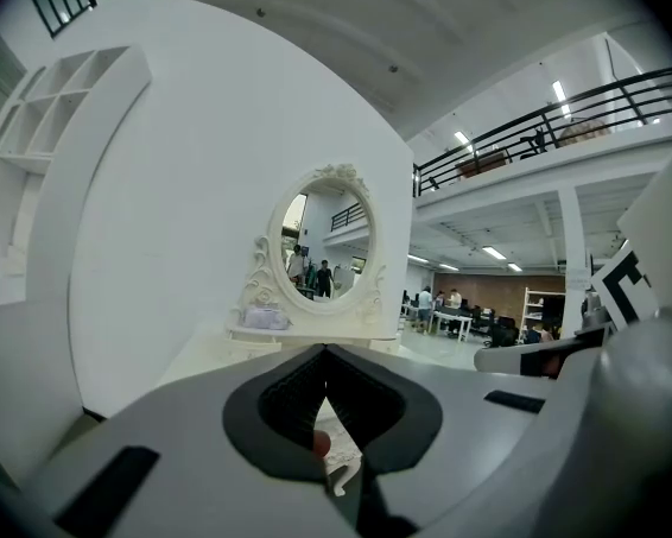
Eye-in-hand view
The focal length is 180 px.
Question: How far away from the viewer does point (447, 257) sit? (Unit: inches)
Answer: ~199.5in

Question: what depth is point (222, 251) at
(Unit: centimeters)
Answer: ~61.6cm

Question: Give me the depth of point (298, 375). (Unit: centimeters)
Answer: ~8.0cm

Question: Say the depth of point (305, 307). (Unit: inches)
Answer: ~28.5in

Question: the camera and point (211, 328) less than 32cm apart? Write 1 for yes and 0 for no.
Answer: 0

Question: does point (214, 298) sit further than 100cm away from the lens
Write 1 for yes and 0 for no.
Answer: 0

